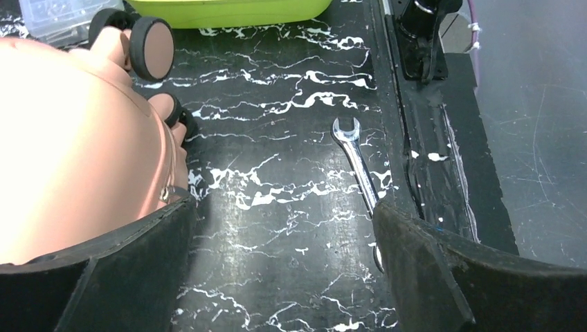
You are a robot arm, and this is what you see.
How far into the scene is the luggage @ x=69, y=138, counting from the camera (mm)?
185 millimetres
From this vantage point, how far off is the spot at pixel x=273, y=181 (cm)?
41.0 centimetres
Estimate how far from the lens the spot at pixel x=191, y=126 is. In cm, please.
41.6 centimetres
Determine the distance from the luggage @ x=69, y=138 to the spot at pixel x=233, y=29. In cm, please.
37.0 centimetres
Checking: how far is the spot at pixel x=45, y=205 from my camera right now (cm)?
17.3 centimetres
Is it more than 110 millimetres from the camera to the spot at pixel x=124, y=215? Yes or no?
Yes
